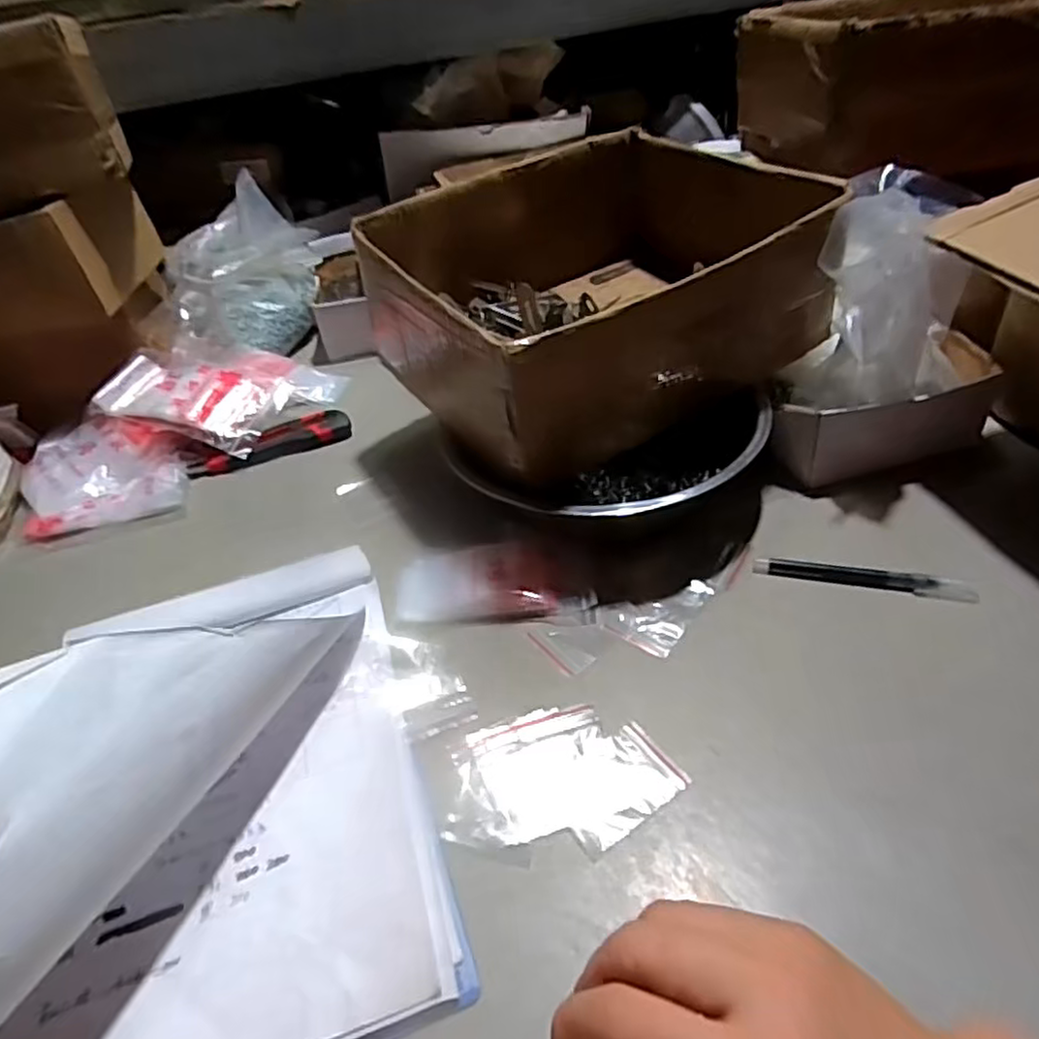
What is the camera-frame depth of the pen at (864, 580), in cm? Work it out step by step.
Opposite edges: (752, 564), (976, 593)
True span across the view ≈ 15.5 cm
Apparent span = √((976 − 752)² + (593 − 564)²) = 226 px
Focal length ≈ 690 px
Distance from the camera = focal length × true span ÷ apparent span = 690 × 15.5 ÷ 226 = 47.3 cm
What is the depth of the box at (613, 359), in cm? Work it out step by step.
Opposite edges: (377, 356), (846, 196)
True span across the view ≈ 39.6 cm
Apparent span = √((846 − 377)² + (356 − 196)²) = 496 px
Distance from the camera = focal length × true span ÷ apparent span = 690 × 39.6 ÷ 496 = 55.1 cm
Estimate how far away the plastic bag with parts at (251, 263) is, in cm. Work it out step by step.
Opposite edges: (244, 169), (244, 352)
True span across the view ≈ 21.7 cm
Apparent span = 352 − 169 = 183 px
Distance from the camera = focal length × true span ÷ apparent span = 690 × 21.7 ÷ 183 = 81.8 cm
